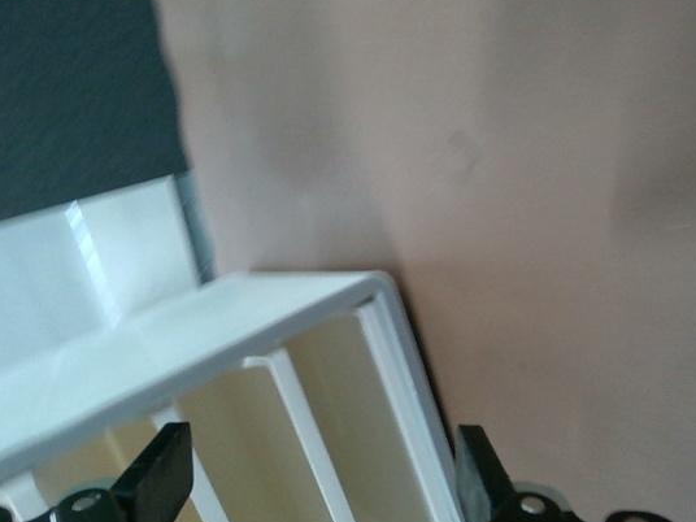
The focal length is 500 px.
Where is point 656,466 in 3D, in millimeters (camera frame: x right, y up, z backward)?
(130, -86, -207)

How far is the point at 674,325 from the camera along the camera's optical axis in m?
0.179

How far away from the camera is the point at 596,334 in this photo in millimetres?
210

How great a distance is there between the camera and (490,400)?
29.2 cm

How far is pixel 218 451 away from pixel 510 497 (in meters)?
0.231

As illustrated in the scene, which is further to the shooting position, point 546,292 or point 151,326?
point 151,326

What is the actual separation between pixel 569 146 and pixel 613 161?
19 millimetres

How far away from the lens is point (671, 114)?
15.6 centimetres

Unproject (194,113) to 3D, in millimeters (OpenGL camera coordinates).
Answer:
(-181, 173, -595)

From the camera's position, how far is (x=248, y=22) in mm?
391

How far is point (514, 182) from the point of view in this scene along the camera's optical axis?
22.0 cm

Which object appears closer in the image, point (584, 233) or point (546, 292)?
point (584, 233)

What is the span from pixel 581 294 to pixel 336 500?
8.37 inches

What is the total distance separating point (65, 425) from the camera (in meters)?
0.240

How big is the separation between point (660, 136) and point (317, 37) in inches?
8.64

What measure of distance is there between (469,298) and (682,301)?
0.114m

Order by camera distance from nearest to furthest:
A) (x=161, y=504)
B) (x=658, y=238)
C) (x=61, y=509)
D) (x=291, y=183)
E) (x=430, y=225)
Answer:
(x=61, y=509), (x=161, y=504), (x=658, y=238), (x=430, y=225), (x=291, y=183)

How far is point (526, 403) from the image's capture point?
264 mm

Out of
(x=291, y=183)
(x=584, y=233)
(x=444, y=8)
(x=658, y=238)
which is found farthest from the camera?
(x=291, y=183)

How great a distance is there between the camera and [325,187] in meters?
0.376

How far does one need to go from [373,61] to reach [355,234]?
0.408ft

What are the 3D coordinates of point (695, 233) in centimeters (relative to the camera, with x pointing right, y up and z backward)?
(11.4, 0.9, -16.2)
